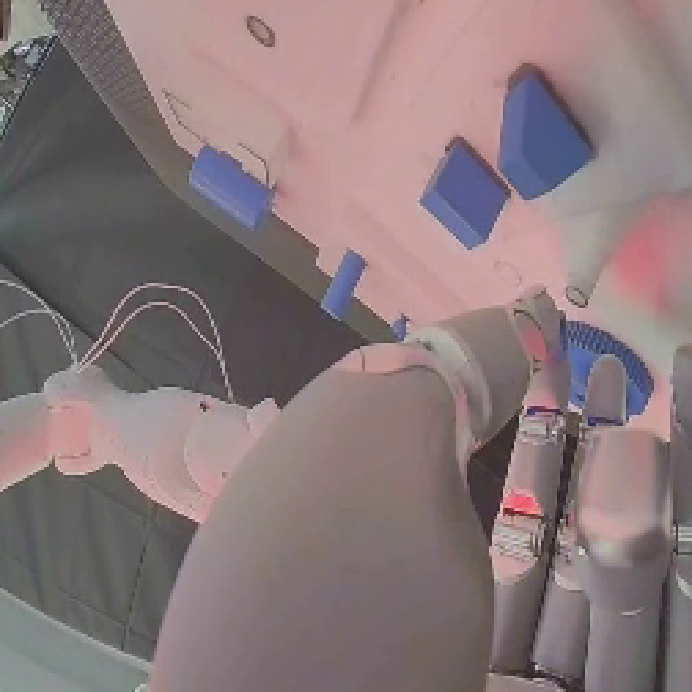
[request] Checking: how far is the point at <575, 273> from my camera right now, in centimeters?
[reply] 11.1 cm from the camera.
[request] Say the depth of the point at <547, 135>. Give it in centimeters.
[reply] About 7.2 cm from the camera.
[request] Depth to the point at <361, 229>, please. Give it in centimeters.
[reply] Depth: 23.1 cm.
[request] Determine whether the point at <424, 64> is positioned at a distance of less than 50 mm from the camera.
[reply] No.
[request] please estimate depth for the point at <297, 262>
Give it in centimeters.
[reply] About 53.5 cm.
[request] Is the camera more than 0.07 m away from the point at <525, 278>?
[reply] Yes.
